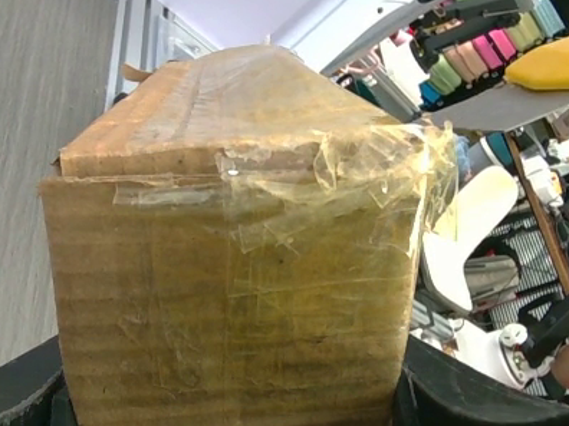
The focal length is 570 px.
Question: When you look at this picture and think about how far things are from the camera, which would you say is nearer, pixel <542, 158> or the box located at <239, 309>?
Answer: the box located at <239, 309>

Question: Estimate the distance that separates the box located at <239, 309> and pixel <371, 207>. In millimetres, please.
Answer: 23 millimetres

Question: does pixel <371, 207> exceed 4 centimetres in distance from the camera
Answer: yes

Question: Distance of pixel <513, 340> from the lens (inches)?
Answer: 39.8 inches

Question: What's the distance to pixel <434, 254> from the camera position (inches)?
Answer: 94.6 inches

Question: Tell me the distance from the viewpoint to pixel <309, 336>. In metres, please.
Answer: 0.083 metres

